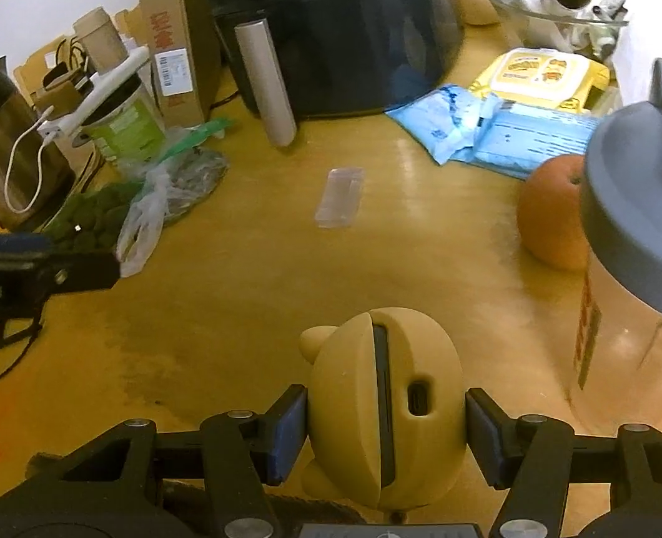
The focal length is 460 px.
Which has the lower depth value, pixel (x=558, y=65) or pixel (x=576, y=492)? Pixel (x=576, y=492)
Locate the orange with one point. (x=553, y=212)
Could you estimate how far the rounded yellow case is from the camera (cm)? 12.2 cm
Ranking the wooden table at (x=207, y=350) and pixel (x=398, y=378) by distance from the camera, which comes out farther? The wooden table at (x=207, y=350)
